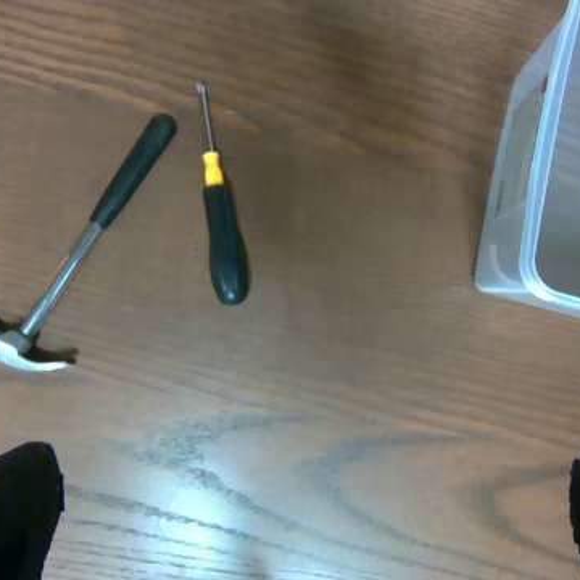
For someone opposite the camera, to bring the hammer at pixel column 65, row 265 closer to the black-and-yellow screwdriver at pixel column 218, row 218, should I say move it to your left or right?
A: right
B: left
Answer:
B
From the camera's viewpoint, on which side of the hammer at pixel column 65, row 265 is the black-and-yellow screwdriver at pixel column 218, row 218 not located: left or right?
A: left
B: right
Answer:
A
